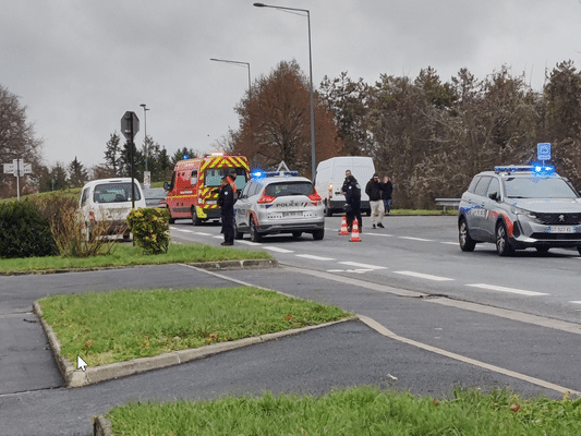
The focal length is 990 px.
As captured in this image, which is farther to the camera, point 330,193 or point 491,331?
point 330,193

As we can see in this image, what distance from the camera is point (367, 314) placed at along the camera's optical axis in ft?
34.5

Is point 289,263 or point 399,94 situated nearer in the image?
point 289,263

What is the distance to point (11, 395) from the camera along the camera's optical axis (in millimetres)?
7326

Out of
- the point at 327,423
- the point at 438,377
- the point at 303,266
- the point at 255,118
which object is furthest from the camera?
the point at 255,118

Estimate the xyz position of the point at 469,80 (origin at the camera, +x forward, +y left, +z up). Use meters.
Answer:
(64.94, -11.69, 9.02)

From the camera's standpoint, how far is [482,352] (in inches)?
309

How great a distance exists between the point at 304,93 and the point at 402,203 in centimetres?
1779

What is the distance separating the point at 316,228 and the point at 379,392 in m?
19.8

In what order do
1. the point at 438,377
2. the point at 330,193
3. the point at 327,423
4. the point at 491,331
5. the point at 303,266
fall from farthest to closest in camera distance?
the point at 330,193, the point at 303,266, the point at 491,331, the point at 438,377, the point at 327,423

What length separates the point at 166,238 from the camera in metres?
19.9

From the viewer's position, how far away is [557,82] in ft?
210

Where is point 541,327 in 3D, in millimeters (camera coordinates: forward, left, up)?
(9455, -2385, -1042)

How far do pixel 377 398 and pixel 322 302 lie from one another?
5.64m

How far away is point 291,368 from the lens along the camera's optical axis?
23.9 feet

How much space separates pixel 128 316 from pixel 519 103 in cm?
4452

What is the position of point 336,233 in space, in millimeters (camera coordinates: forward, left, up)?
(29281, -1351, -467)

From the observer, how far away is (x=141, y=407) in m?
5.79

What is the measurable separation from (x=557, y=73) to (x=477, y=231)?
46.1m

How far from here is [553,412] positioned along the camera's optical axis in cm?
513

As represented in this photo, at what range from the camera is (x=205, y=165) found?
36969 mm

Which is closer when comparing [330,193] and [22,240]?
[22,240]

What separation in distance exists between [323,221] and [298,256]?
492 cm
